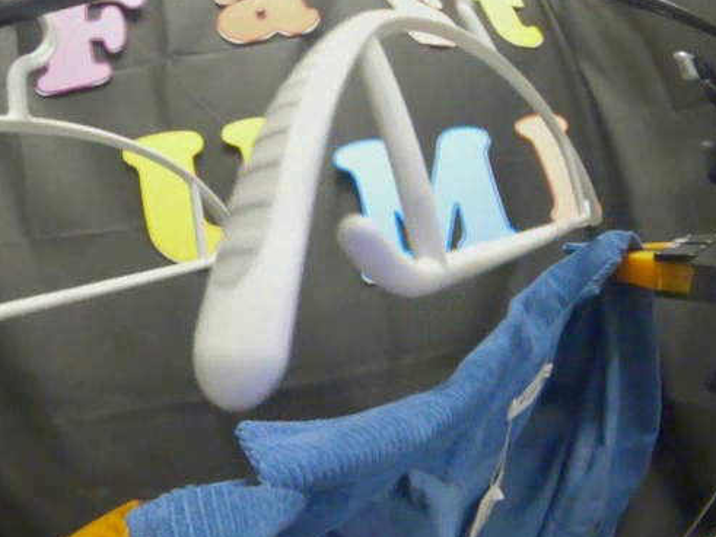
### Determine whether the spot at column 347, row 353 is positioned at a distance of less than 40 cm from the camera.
no

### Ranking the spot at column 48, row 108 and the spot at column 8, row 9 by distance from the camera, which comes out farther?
spot at column 48, row 108

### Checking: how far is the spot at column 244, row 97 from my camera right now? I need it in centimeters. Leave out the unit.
86.8

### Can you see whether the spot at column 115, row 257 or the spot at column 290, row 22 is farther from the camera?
spot at column 290, row 22

